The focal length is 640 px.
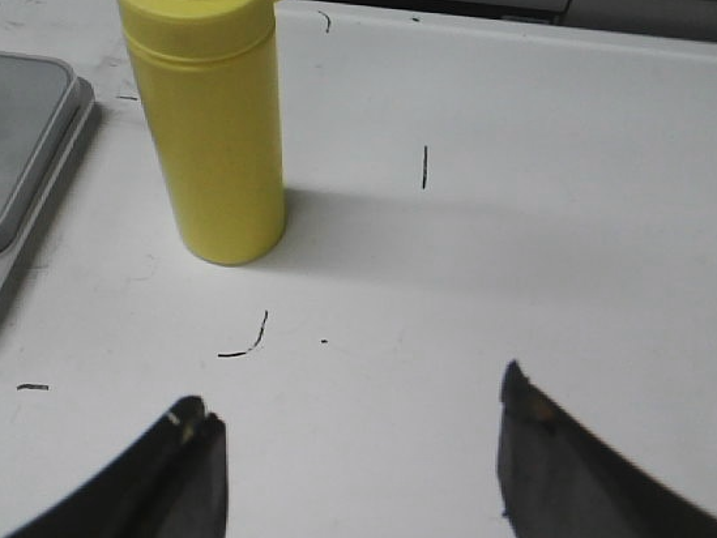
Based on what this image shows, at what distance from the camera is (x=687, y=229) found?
0.411 m

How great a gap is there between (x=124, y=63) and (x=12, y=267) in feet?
0.626

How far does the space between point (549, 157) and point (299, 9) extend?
0.230 meters

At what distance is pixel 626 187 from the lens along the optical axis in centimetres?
42.7

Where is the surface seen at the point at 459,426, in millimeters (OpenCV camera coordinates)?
(51, 80, 328)

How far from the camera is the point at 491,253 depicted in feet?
1.282

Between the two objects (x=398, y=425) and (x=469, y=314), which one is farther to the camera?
(x=469, y=314)

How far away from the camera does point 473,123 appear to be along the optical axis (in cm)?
45.2

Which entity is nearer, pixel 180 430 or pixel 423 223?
pixel 180 430

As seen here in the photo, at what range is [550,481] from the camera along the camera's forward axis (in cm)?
9.0

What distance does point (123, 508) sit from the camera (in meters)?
0.076

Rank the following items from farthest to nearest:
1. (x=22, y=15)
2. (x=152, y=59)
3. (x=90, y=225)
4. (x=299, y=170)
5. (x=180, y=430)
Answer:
(x=22, y=15) → (x=299, y=170) → (x=90, y=225) → (x=152, y=59) → (x=180, y=430)

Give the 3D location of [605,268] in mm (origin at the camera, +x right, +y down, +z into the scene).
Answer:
(148, 0, 390)

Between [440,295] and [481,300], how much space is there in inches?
0.92

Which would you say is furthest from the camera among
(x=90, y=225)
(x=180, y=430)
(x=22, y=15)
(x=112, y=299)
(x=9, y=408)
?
(x=22, y=15)

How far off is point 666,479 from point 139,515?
1.017 feet

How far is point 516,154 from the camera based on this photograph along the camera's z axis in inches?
17.25

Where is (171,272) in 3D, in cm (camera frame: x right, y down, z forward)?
(-10.7, 0.2, 36.8)

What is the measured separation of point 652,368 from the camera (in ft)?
1.160

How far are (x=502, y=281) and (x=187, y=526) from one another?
30.7 cm

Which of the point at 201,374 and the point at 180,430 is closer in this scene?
the point at 180,430

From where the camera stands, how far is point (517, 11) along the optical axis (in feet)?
1.720

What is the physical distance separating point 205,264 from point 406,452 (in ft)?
0.511
